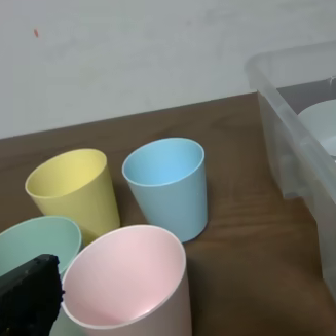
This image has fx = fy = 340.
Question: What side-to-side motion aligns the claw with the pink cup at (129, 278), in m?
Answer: Something like 0.060 m to the left.

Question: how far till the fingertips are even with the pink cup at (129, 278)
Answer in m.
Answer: Close to 0.107 m.

